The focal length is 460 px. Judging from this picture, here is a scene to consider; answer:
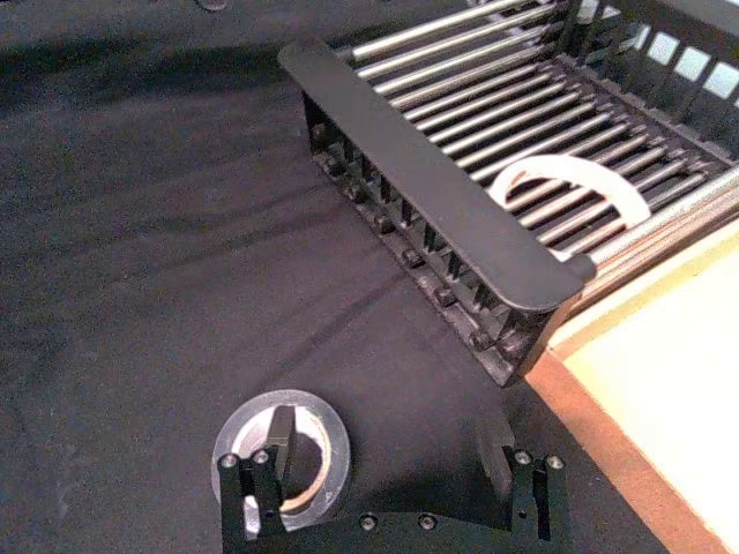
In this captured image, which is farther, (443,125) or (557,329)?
(443,125)

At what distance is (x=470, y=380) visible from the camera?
0.236m

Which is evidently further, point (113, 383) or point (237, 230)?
point (237, 230)

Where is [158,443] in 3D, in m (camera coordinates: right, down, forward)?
(-0.105, 0.079, 0.222)

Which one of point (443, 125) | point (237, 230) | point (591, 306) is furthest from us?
point (443, 125)

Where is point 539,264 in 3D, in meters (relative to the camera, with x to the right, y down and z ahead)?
(0.062, -0.007, 0.169)

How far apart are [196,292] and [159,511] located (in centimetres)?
12.0

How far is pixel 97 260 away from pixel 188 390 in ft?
0.393

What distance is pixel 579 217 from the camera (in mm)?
275

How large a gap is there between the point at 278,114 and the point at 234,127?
0.037 m

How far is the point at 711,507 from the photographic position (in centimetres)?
19.8

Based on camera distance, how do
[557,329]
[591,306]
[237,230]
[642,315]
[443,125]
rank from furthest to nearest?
1. [443,125]
2. [237,230]
3. [642,315]
4. [591,306]
5. [557,329]

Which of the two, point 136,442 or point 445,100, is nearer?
point 136,442

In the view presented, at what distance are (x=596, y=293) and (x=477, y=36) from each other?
216mm

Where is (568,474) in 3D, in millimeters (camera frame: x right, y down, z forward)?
(91, 88, 208)

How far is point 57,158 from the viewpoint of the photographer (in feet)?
1.153

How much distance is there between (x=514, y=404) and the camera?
228 mm

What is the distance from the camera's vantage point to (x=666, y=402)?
0.739 feet

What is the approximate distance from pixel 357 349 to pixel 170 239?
0.150m

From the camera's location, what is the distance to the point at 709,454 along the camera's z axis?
0.690ft

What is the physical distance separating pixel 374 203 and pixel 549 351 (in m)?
0.148

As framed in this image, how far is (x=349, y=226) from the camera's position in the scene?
30.0 cm

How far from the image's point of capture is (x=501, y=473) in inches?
6.05
